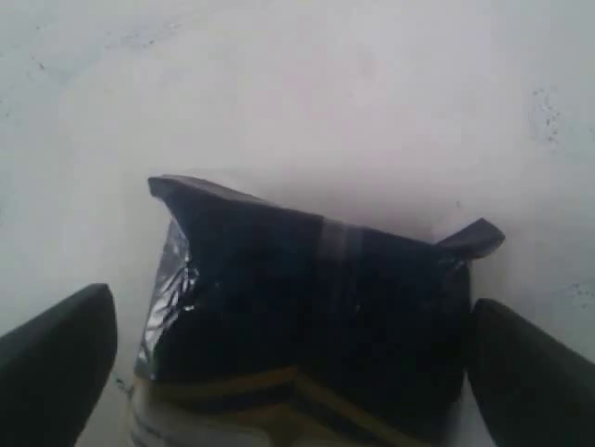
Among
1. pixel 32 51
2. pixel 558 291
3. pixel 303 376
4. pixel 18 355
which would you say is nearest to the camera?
pixel 18 355

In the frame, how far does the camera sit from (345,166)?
137 mm

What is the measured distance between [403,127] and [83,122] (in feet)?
0.33

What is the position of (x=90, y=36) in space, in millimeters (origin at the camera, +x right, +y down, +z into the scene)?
(-68, -62, 150)

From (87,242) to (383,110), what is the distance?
100 millimetres

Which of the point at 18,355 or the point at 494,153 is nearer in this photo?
the point at 18,355

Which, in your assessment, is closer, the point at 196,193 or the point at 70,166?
the point at 196,193

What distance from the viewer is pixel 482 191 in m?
0.13

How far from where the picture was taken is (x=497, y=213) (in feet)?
0.43

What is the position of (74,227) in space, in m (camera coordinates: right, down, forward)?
(-0.070, 0.001, 0.145)

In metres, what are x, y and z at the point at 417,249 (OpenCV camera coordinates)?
(0.028, 0.006, 0.106)

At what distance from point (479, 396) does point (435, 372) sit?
2.0cm

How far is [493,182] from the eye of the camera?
13.1 centimetres

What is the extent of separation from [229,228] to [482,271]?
7.2cm

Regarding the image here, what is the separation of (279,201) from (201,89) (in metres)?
0.04

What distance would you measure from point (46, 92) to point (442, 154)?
128 mm

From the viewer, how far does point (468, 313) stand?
109mm

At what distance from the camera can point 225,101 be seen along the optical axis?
143 millimetres

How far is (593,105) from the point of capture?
0.13m

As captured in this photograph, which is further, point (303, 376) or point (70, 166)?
point (70, 166)

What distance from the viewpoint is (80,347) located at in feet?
0.33

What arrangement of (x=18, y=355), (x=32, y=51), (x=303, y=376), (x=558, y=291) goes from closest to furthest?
(x=18, y=355)
(x=303, y=376)
(x=558, y=291)
(x=32, y=51)

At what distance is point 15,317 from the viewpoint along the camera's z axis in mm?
145
